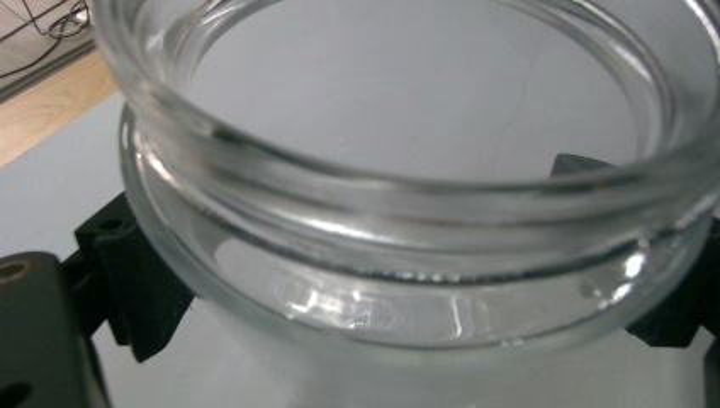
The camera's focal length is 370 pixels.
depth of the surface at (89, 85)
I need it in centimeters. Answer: 32.5 centimeters.
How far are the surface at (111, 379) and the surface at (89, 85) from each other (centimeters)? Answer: 27.2 centimeters.
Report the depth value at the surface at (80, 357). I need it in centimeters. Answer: 5.1 centimeters.
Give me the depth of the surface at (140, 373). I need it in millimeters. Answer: 174 millimeters.
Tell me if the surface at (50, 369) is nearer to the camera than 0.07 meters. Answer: Yes.
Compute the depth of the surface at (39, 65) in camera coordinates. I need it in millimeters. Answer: 1234 millimeters.
